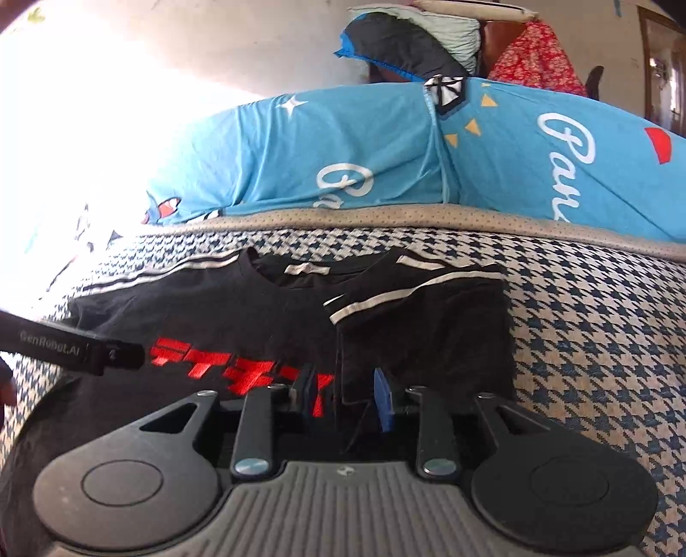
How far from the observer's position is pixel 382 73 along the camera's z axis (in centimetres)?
110.1

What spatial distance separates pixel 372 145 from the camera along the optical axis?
36.1cm

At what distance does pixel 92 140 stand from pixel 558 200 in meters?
0.979

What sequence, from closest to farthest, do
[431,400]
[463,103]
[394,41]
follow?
[431,400]
[463,103]
[394,41]

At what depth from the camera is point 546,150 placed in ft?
0.973

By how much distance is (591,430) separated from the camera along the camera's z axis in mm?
145

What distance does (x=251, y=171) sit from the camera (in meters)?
0.417

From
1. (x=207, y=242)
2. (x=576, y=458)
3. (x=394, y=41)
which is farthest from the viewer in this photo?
(x=394, y=41)

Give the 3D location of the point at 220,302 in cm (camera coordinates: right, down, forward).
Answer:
(-11.5, 0.5, 28.0)

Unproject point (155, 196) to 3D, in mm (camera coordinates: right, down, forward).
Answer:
(-343, -183, 484)

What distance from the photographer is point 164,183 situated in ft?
1.538

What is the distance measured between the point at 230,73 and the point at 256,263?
945mm

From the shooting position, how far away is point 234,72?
846 millimetres

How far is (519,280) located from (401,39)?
1.105 m

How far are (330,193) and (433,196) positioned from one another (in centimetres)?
13.1

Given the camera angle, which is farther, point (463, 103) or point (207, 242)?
point (207, 242)

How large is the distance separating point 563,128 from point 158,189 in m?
0.627

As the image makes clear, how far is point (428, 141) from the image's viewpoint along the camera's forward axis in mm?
337

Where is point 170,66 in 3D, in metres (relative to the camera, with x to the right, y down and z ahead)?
(-0.528, -0.701, 0.668)

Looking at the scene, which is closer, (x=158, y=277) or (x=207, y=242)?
(x=158, y=277)

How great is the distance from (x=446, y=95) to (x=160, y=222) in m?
0.486

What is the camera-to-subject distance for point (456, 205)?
13.76 inches

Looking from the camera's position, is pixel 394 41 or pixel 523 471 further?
pixel 394 41
